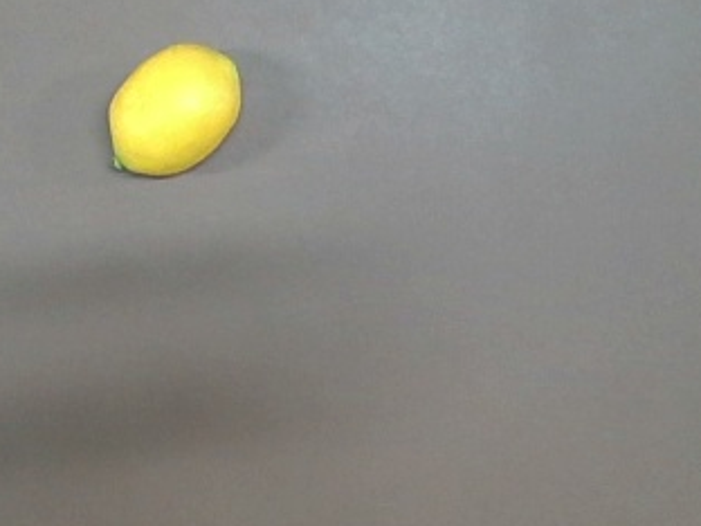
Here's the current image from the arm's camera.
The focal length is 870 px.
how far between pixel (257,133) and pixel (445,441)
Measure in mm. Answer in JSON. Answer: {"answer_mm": 234}
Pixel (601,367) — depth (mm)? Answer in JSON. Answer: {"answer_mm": 576}
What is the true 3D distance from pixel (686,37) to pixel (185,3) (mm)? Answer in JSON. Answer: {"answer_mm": 305}
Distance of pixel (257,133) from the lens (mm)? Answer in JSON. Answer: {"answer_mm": 538}
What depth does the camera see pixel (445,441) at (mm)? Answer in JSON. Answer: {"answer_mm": 576}
